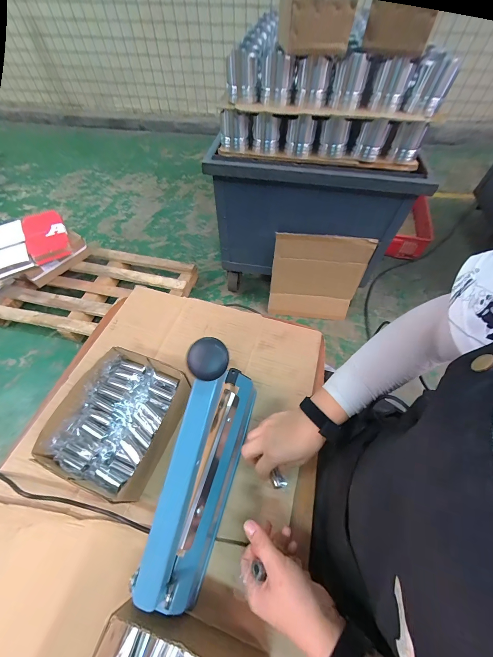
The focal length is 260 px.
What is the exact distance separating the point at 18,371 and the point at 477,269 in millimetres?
1516

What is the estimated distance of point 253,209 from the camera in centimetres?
97.6

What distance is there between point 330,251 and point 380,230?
18.9 centimetres

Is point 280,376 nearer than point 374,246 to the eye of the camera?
Yes

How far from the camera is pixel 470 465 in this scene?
0.15 m

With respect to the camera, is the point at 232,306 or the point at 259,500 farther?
the point at 232,306

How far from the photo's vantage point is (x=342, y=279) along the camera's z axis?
113.0 centimetres

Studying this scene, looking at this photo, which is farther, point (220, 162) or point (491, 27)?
point (220, 162)

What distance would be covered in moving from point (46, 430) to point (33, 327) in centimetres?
112.2

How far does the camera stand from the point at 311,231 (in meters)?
1.02

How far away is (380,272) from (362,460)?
4.427 ft

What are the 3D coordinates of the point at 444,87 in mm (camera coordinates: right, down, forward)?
(486, -591, 628)

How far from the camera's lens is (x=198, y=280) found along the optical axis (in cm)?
141.5

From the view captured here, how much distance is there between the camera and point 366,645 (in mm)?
253

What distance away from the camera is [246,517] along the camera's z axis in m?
0.39

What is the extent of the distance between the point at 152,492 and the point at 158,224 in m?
1.68

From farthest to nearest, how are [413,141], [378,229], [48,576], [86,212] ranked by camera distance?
[86,212] → [378,229] → [413,141] → [48,576]

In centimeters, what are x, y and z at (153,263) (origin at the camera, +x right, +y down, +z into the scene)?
(-49.0, -34.4, 134.8)

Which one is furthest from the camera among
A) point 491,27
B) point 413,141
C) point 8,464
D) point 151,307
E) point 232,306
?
point 232,306

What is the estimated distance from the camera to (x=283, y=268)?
112.1 cm

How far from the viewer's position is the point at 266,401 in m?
0.49

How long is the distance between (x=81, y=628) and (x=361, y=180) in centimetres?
112.5

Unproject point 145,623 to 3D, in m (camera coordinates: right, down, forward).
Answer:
(-0.107, 0.312, 0.271)
